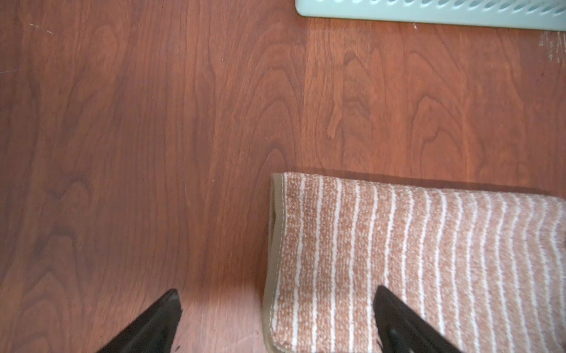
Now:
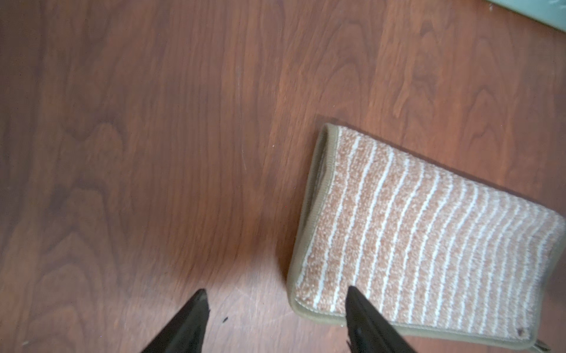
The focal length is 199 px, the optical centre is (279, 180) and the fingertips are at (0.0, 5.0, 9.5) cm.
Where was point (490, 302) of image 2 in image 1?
[512, 316]
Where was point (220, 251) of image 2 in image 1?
[170, 280]
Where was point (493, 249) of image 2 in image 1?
[493, 254]
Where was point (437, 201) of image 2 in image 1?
[402, 218]
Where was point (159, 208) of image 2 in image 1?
[116, 246]
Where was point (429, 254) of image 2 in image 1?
[414, 273]
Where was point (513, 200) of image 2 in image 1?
[497, 198]
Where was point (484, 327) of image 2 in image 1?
[514, 348]
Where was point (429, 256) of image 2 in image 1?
[413, 276]
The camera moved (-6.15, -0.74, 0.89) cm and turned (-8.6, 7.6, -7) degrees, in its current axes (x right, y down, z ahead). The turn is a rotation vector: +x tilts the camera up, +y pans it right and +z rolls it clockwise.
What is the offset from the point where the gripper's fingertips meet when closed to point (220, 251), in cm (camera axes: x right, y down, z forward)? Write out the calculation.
Same point in image 1: (170, 280)
Lens distortion: small
Without the rotation = (170, 280) rotated by (8.6, -7.6, 7) degrees = (130, 236)
Parallax in x = 130 - 220 = -90 px
Pixels from centre = 130 - 279 = -149 px
Depth = (focal length · move right - pixels from centre · move ahead) / parallax = (199 · (-6.15) - (-149) · 0.89) / (-90) = (-1223.85 - (-132.61)) / (-90) = -1091.24 / (-90) = 12.1 cm
Right of the camera ≈ -3.6 cm
Down from the camera ≈ 4.1 cm
From the fingertips = (right, down, depth) - fingertips = (-3.6, 4.1, 12.1) - (0.0, 5.0, 9.5) = (-3.6, -0.9, 2.6) cm
Between the fingers? no
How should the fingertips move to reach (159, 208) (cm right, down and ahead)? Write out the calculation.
Same point in image 1: (116, 246)
Lens distortion: small
Without the rotation = (116, 246) rotated by (8.6, -7.6, 7) degrees = (67, 197)
Parallax in x = 67 - 159 = -92 px
Pixels from centre = 67 - 279 = -212 px
Depth = (focal length · move right - pixels from centre · move ahead) / parallax = (199 · (-6.15) - (-212) · 0.89) / (-92) = (-1223.85 - (-188.68)) / (-92) = -1035.17 / (-92) = 11.3 cm
Right of the camera = (x - centre x) · depth / focal length = (159 - 279) · 11.3 / 199 = -6.8 cm
Down from the camera = (y - centre y) · depth / focal length = (208 - 180) · 11.3 / 199 = 1.6 cm
From the fingertips = (right, down, depth) - fingertips = (-6.8, 1.6, 11.3) - (0.0, 5.0, 9.5) = (-6.8, -3.4, 1.8) cm
Between the fingers? no
